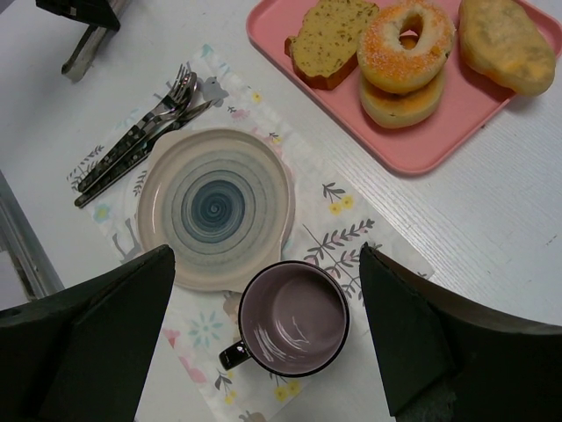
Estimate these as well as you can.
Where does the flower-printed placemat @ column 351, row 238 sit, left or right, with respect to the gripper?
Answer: right
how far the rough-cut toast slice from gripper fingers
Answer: around 12.8 in
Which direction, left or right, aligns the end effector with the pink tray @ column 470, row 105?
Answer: right
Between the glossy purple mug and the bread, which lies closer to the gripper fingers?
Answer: the glossy purple mug
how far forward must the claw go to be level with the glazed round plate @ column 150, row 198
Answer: around 7.7 in
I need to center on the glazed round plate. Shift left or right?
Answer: left
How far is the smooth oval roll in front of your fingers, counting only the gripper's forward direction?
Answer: around 9.8 in
